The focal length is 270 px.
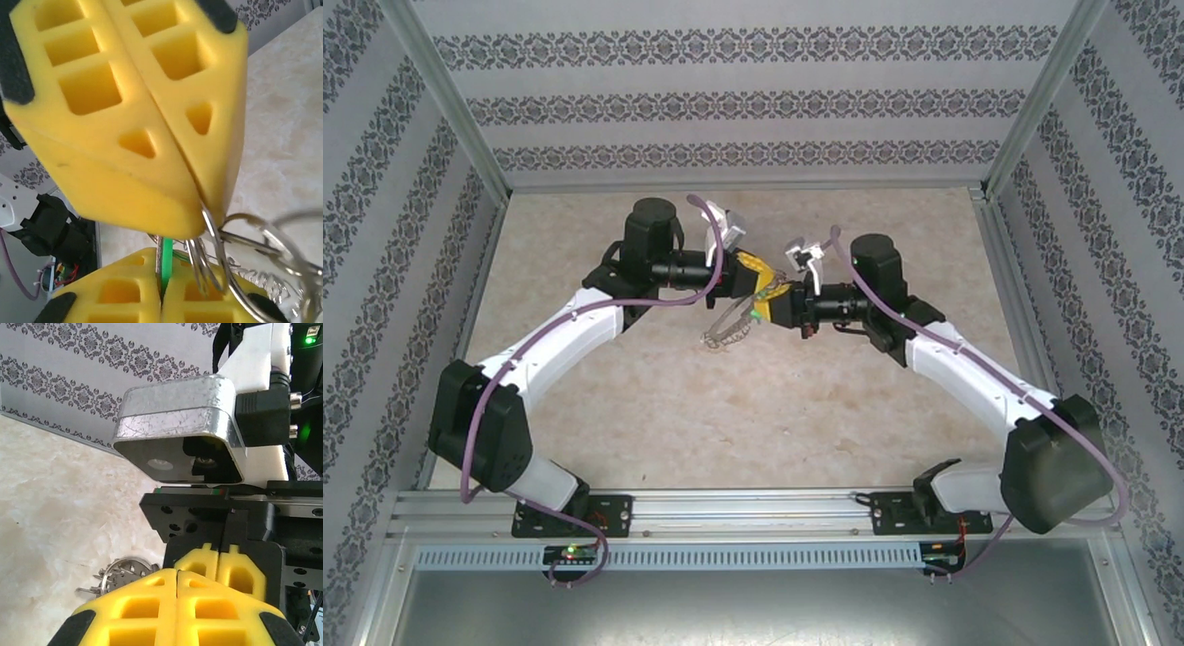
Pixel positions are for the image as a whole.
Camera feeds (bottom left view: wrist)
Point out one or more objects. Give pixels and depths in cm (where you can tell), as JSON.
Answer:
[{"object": "wall", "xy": [65, 384], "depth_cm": 66.9}, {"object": "keyring", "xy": [123, 571]}]

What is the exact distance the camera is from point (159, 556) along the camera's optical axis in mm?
461

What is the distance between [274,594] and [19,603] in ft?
1.149

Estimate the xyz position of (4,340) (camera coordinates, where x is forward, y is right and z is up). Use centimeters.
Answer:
(63.2, -36.5, 33.6)

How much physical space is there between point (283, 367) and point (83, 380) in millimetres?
644

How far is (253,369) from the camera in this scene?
0.087 metres

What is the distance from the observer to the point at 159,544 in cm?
48.2

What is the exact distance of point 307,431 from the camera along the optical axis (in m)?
0.199

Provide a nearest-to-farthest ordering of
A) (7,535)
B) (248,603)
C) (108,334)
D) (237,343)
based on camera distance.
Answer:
(248,603), (237,343), (7,535), (108,334)

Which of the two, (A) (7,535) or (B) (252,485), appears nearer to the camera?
(B) (252,485)

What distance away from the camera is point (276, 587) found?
0.098 metres

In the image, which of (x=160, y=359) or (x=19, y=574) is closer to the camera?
(x=19, y=574)

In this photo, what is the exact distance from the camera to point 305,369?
149mm

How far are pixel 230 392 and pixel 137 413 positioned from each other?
31mm

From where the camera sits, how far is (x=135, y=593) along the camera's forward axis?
0.238 feet

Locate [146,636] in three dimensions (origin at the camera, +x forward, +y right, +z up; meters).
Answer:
(0.059, -0.003, -0.034)

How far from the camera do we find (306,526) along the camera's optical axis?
12.9 centimetres

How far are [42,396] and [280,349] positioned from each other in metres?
0.719
